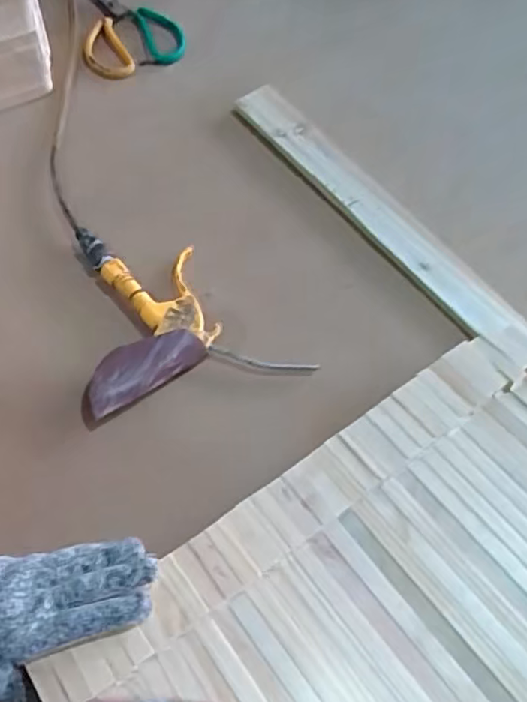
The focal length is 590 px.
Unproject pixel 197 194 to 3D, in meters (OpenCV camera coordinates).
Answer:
(-0.075, -0.171, 0.677)

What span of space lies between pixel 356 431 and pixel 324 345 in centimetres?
13.8

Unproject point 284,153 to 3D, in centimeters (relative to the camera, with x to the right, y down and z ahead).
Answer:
(2.3, -22.3, 70.9)

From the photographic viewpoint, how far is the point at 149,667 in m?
0.383

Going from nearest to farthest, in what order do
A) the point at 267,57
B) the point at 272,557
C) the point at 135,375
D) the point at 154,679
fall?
1. the point at 154,679
2. the point at 272,557
3. the point at 135,375
4. the point at 267,57

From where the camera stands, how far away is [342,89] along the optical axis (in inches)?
31.95

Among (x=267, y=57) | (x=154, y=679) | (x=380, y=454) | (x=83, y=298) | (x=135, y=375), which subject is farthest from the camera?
(x=267, y=57)

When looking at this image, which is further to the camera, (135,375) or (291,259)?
(291,259)

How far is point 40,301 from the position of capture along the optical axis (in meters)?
0.589

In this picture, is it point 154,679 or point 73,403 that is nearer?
point 154,679

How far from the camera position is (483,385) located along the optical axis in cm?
51.3

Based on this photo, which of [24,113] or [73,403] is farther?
[24,113]

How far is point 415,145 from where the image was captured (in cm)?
74.4

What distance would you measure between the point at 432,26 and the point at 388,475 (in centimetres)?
64.3

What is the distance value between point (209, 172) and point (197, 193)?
0.036 m

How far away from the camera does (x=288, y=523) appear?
439 mm

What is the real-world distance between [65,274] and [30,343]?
0.094m

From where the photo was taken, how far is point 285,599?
0.411m

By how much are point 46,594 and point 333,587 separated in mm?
204

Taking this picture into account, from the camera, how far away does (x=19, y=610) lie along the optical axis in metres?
0.374

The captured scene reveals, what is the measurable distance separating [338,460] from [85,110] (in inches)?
21.68

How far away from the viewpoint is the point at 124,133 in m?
0.726

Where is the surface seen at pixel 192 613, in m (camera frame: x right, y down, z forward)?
(-0.050, 0.185, 0.397)
